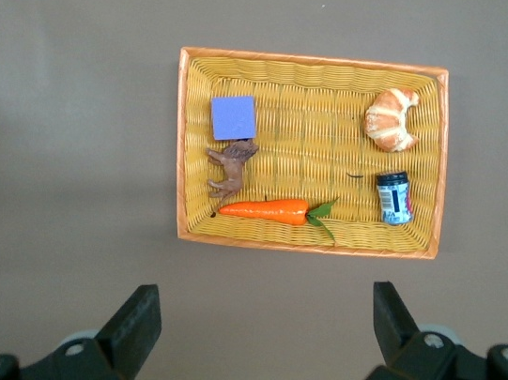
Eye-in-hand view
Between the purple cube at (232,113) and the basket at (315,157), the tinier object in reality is the purple cube.
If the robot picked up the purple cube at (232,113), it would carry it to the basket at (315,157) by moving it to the right in the frame.
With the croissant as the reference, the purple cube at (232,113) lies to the left in the picture.
